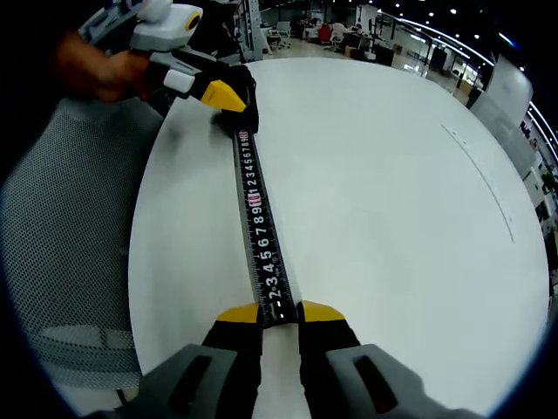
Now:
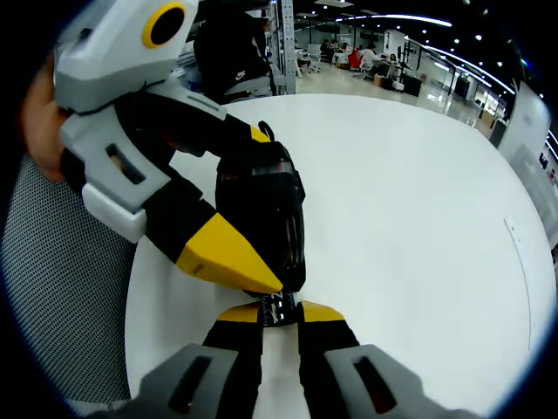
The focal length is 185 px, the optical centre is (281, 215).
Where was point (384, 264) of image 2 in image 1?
[311, 123]
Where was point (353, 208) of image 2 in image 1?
[292, 105]
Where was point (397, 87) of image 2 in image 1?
[369, 57]
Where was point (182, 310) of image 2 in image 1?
[188, 159]
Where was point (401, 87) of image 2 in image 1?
[373, 57]
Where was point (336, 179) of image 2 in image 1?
[282, 95]
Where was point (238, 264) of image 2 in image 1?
[226, 90]
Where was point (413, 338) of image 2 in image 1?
[341, 155]
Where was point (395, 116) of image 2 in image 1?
[339, 67]
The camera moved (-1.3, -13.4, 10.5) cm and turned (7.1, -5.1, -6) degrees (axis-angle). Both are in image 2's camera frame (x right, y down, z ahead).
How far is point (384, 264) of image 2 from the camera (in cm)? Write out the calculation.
In image 1: (311, 123)
Lens distortion: too large to triangulate
Estimated depth ≈ 13.6 cm
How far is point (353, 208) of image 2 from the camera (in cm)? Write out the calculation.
In image 1: (292, 105)
Lens distortion: too large to triangulate
Estimated depth ≈ 17.2 cm
